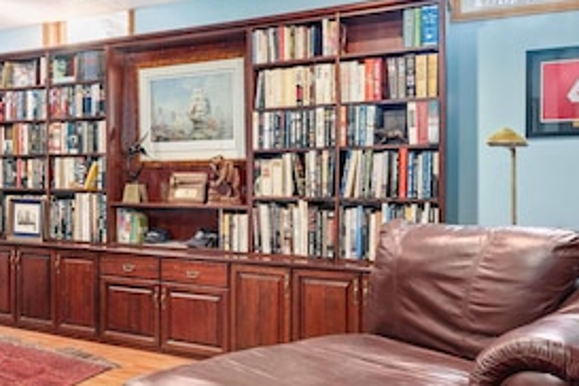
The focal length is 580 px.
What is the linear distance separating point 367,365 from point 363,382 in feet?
0.68

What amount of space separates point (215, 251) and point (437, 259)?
70.2 inches

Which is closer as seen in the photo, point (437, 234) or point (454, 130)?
point (437, 234)

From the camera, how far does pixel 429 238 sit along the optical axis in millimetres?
2445

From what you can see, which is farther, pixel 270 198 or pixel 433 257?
pixel 270 198

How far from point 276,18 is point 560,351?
264 centimetres

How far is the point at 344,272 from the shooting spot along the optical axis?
3.33m

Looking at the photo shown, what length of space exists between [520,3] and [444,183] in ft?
3.65

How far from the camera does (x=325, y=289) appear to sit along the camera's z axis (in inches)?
133

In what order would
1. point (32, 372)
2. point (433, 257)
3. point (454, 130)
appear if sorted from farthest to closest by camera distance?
point (454, 130)
point (32, 372)
point (433, 257)

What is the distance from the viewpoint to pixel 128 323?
12.3 ft

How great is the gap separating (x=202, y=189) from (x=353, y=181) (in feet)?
3.56

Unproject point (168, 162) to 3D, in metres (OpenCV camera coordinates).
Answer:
(-0.91, -0.23, 4.15)

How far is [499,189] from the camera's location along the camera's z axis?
3646 millimetres

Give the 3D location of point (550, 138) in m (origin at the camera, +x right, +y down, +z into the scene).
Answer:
(1.39, -0.30, 3.57)

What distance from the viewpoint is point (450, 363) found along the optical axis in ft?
6.87

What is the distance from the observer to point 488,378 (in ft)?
5.76

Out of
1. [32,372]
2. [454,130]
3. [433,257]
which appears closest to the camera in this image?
[433,257]

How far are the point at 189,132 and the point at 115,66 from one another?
0.75 meters

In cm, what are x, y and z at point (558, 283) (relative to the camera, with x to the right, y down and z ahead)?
(87, 30, 217)

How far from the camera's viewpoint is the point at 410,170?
11.5 feet

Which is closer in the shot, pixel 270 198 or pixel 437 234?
pixel 437 234

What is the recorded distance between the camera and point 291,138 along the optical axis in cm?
369
